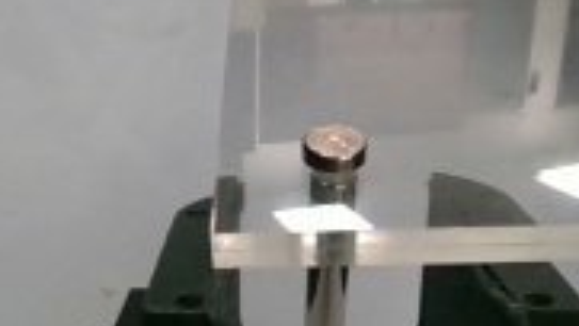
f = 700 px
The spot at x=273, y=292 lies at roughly 15.0 centimeters from the camera.
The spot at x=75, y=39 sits 21.2 centimeters from the camera.
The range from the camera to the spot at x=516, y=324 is 7.1 centimeters.
